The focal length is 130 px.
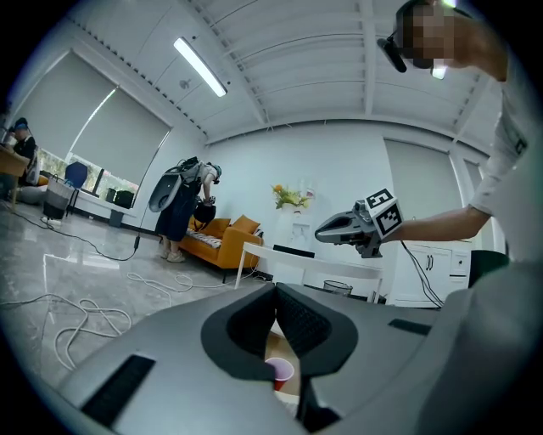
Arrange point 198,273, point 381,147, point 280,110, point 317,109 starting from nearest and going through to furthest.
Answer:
point 198,273 < point 381,147 < point 317,109 < point 280,110

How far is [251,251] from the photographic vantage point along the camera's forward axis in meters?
0.389

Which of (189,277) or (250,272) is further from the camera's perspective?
(250,272)

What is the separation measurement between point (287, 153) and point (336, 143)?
0.821m

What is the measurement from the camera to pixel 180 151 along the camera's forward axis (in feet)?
8.456

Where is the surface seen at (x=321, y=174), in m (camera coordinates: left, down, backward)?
(-0.659, -0.631, -1.705)

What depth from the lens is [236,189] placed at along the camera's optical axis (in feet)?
7.287

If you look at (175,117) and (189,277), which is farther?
(175,117)

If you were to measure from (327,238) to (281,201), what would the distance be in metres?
0.416

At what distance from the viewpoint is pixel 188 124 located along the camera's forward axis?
2529mm

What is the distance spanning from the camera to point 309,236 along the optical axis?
1260 mm

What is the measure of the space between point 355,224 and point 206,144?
4.177 m

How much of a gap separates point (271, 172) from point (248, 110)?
1.545 metres

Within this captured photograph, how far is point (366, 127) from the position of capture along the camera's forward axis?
1.616 m

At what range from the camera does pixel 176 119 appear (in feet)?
7.275

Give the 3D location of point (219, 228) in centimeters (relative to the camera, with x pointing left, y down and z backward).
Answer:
(82.7, 14.8, -183.1)

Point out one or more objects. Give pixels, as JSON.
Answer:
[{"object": "pink cup", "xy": [278, 372]}]

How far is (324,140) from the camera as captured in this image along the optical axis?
1.834 meters
